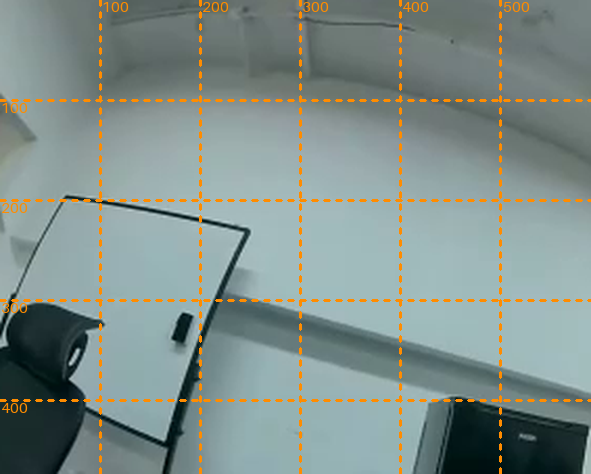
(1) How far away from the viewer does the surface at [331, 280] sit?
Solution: 1.34 metres
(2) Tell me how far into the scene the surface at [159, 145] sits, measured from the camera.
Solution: 2.02 metres
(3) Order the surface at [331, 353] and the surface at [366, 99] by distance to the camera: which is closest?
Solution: The surface at [331, 353]
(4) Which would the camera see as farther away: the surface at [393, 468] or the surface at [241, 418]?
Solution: The surface at [241, 418]
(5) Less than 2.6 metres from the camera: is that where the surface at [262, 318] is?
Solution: Yes
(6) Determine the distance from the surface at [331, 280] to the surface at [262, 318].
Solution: 0.37 metres
